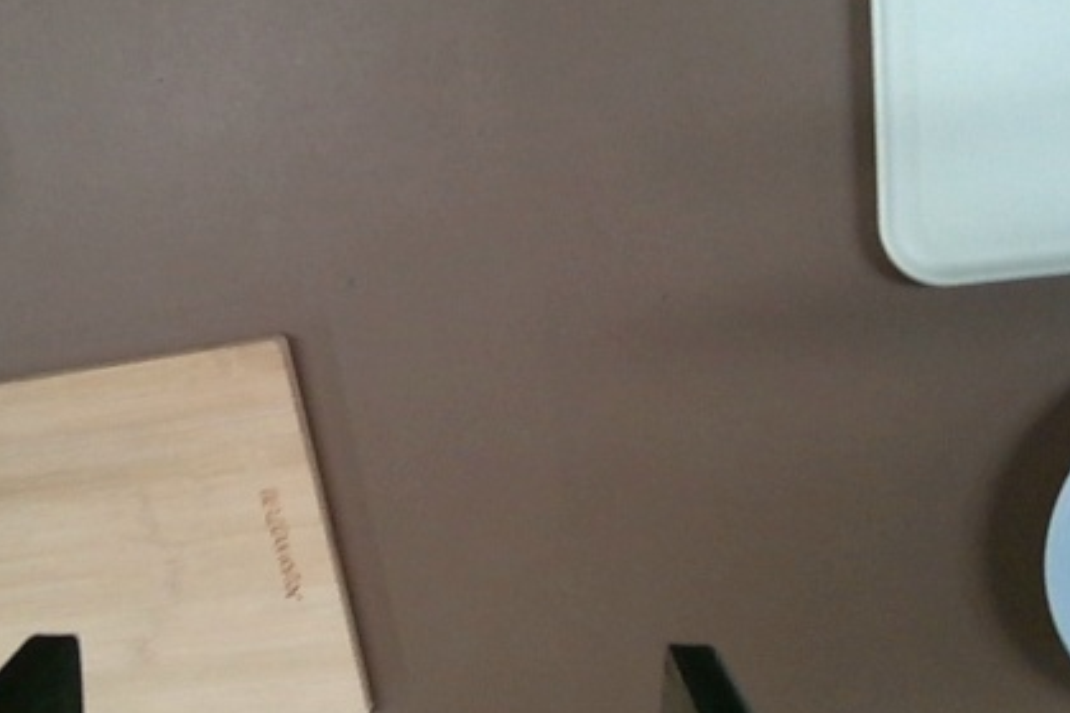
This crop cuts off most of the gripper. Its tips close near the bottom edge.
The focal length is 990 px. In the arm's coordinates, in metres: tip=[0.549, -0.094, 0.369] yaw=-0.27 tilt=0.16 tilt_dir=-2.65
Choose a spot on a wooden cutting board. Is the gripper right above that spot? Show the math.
Wooden cutting board: pixel (131, 508)
Going straight down, the gripper lands at: (498, 305)
Offset right in the image ≈ -0.211 m
Offset up in the image ≈ -0.116 m
Image right, in the arm's axes = (cos(yaw), sin(yaw)) = (cos(-0.27), sin(-0.27)) = (0.964, -0.267)
Image up, in the arm's axes = (-sin(yaw), cos(yaw)) = (0.267, 0.964)
Move = offset right · image right + offset up · image up = -0.211 · (0.964, -0.267) + (-0.116) · (0.267, 0.964) = (-0.234, -0.055) m
New position = tip + move = (0.549, -0.094) + (-0.234, -0.055) = (0.315, -0.149) m
Length of the move = √((-0.234)² + (-0.055)²) = 0.240 m
Lined up (within 0.02 m)? 0.240 ≥ 0.02, so no
